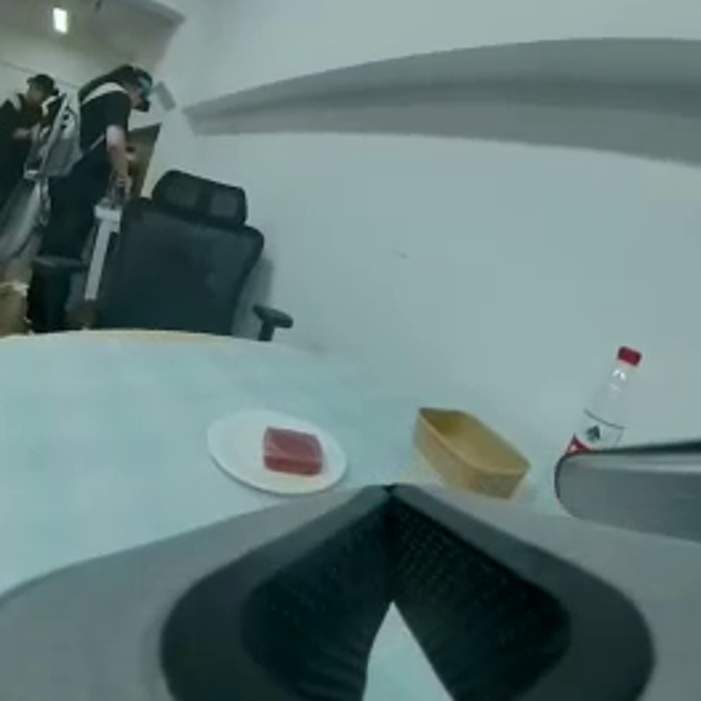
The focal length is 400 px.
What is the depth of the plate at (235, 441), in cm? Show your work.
True size ≈ 15.2 cm
Opposite edges: (210, 436), (344, 470)
Apparent size = √((344 − 210)² + (470 − 436)²) = 138 px
Depth = focal length × true size / apparent size = 400 × 15.2 / 138 = 44.1 cm
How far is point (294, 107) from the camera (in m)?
1.645
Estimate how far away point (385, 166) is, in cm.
118.5
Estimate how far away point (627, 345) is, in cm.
66.2
